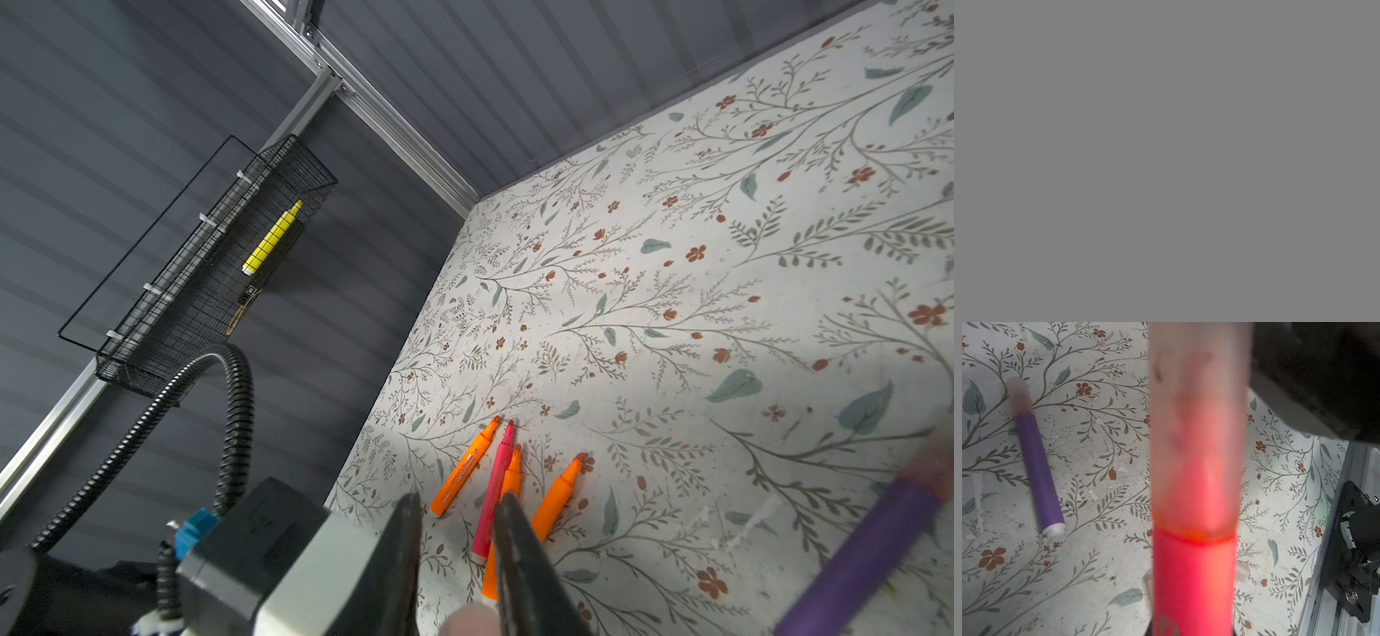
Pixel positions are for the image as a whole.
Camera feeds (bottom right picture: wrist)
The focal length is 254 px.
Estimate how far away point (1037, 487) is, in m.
0.188
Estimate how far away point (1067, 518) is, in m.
0.198
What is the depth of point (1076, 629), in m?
0.171
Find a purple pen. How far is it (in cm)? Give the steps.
Pixel: (1038, 475)
Opposite edges: (1012, 377), (1054, 537)
Size in the image = sqrt((1054 - 1012)**2 + (537 - 377)**2) = 165 px
Real size ~ 13.6 cm
Distance from the camera = focal length * real size / size in the image = 254 * 13.6 / 165 = 20.9 cm
